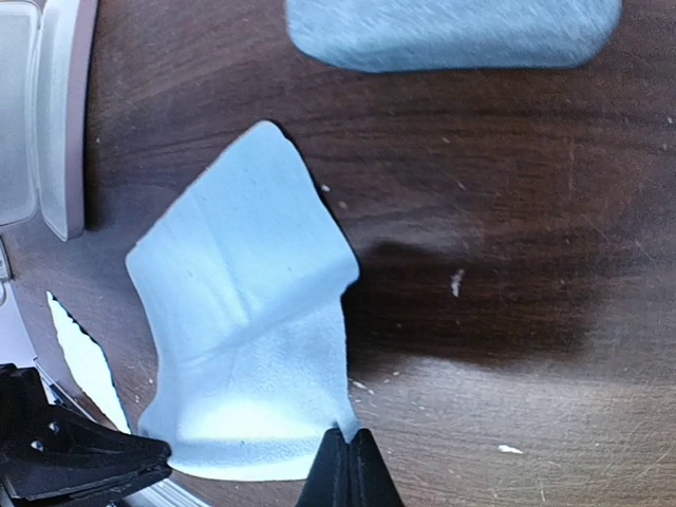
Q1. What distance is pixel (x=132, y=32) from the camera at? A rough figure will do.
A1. 13 cm

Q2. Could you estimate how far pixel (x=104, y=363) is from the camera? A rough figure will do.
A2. 26 cm

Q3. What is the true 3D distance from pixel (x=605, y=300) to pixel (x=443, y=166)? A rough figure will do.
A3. 6 cm

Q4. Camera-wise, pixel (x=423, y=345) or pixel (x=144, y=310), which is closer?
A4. Pixel (x=423, y=345)

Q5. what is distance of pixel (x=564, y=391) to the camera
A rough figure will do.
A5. 9 cm

